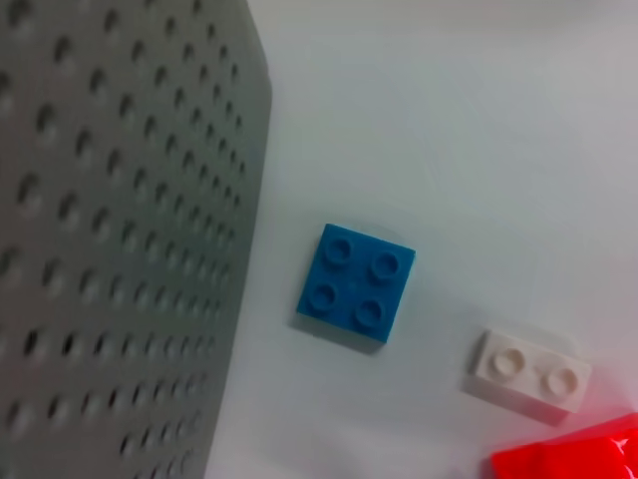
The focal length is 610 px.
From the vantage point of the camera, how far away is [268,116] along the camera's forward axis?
209 millimetres

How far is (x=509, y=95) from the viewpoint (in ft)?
0.68

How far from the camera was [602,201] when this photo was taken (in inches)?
7.82

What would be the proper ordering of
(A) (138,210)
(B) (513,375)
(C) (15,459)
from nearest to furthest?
1. (C) (15,459)
2. (A) (138,210)
3. (B) (513,375)

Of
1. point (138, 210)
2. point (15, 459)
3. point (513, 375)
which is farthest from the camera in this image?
point (513, 375)

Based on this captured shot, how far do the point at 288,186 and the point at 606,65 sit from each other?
114 millimetres

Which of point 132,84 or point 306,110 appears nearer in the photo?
point 132,84

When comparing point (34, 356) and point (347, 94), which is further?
point (347, 94)

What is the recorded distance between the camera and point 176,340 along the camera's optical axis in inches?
5.67

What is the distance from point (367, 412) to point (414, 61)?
0.399ft

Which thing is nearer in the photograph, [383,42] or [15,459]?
[15,459]

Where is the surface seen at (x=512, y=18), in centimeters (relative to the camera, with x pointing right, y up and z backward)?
(7.0, 7.8, -21.2)

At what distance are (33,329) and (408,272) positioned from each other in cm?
12.7

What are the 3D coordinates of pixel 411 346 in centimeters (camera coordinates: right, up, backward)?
(3.3, -3.4, -19.9)

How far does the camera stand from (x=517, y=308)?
0.20 meters

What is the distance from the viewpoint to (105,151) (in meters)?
0.10

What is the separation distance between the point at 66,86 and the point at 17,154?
0.01 meters

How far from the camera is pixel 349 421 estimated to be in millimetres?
198

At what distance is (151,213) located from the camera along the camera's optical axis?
0.400 feet

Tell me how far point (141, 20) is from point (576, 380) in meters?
0.15

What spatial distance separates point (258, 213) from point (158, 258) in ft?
0.29

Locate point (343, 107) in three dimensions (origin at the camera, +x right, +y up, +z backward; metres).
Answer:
(0.011, 0.048, -0.216)

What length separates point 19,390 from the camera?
8.9cm
